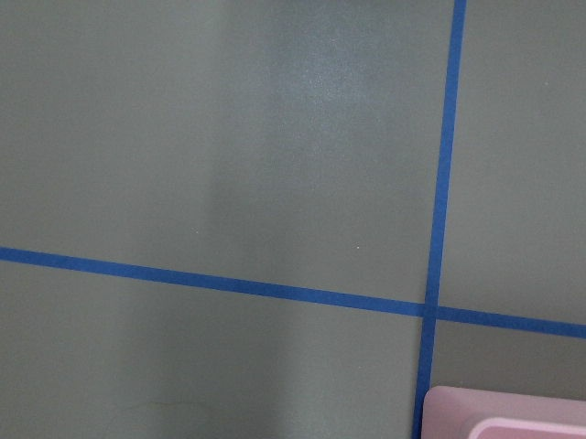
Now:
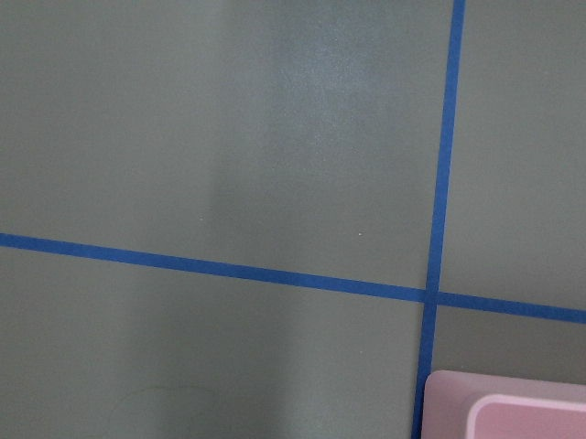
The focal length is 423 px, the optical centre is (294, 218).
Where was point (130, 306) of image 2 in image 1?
[125, 321]
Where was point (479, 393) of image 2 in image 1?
[480, 415]
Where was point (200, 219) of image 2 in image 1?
[197, 231]
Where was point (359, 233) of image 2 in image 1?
[357, 247]
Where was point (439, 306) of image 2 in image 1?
[438, 321]
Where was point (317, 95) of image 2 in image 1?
[315, 106]
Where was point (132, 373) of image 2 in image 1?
[127, 389]
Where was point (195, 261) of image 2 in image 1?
[191, 274]
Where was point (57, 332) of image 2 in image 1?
[51, 347]
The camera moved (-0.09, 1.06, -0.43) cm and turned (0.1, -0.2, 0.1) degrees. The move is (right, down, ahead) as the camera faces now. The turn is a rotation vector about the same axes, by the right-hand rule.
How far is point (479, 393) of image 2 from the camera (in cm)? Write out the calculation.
Same point in image 1: (480, 415)
Lens distortion: small
With the camera's turn undone = (480, 415) rotated by (-0.1, 0.2, -0.1) degrees = (482, 416)
Disparity in y = 416 - 393 = 23 px
Pixels from centre = 416 - 218 = 198 px
Depth = (focal length * move down - pixels from centre * move ahead) / disparity = (423 * 1.06 - 198 * (-0.43)) / 23 = (448.38 - (-85.14)) / 23 = 533.52 / 23 = 23.2 cm
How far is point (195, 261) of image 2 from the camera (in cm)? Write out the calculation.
Same point in image 1: (191, 274)
Lens distortion: small
With the camera's turn undone = (191, 274) rotated by (-0.1, 0.2, -0.1) degrees = (193, 275)
Disparity in y = 275 - 261 = 14 px
Pixels from centre = 275 - 218 = 57 px
Depth = (focal length * move down - pixels from centre * move ahead) / disparity = (423 * 1.06 - 57 * (-0.43)) / 14 = (448.38 - (-24.51)) / 14 = 472.89 / 14 = 33.8 cm
